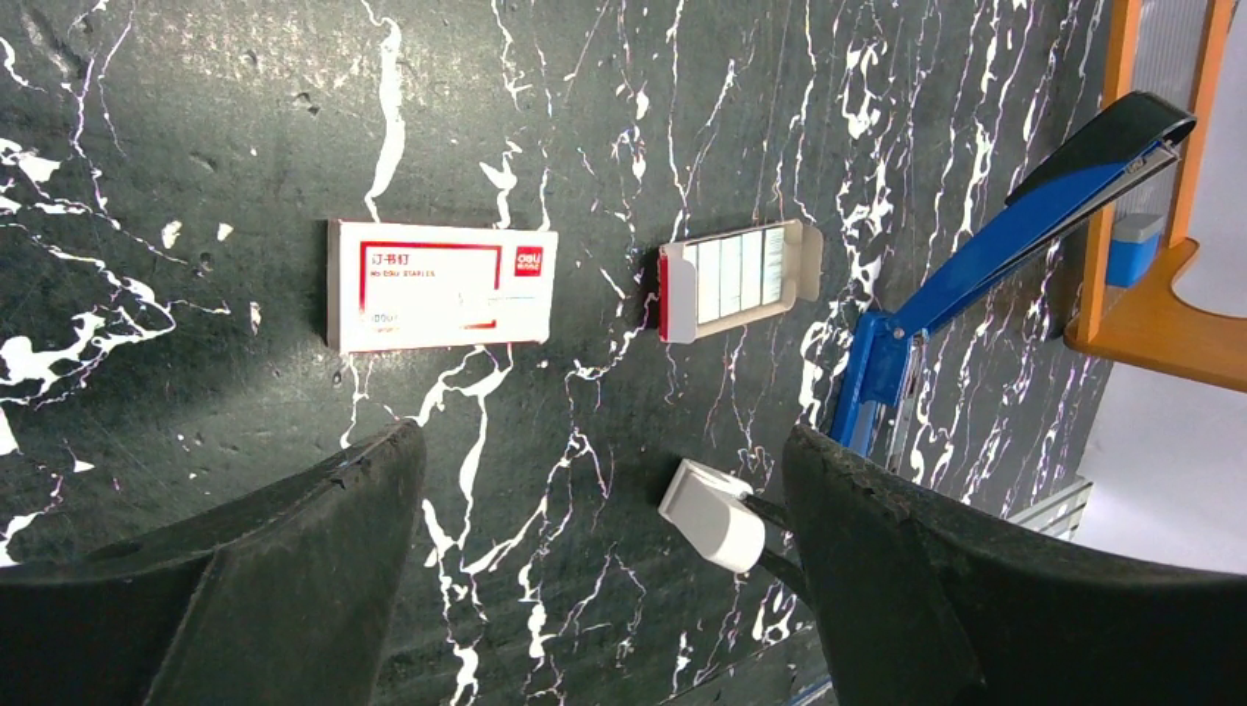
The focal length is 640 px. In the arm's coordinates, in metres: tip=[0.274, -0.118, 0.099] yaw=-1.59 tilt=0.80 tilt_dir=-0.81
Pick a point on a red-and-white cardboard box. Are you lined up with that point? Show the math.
Red-and-white cardboard box: at (434, 286)
Where the gripper would land if lowered vertically: (472, 353)
Offset right in the image ≈ -0.010 m
Offset up in the image ≈ 0.024 m
Image right, in the arm's axes = (cos(yaw), sin(yaw)) = (cos(-1.59), sin(-1.59)) = (-0.019, -1.000)
Image up, in the arm's axes = (-sin(yaw), cos(yaw)) = (1.000, -0.019)
Move = offset right × image right + offset up × image up = -0.010 × (-0.019, -1.000) + 0.024 × (1.000, -0.019) = (0.024, 0.010) m
Target = tip + move = (0.274, -0.118) + (0.024, 0.010) = (0.298, -0.108) m
Distance to move = √(0.024² + 0.010²) = 0.026 m
Lined up (within 0.02 m)? 0.026 ≥ 0.02, so no
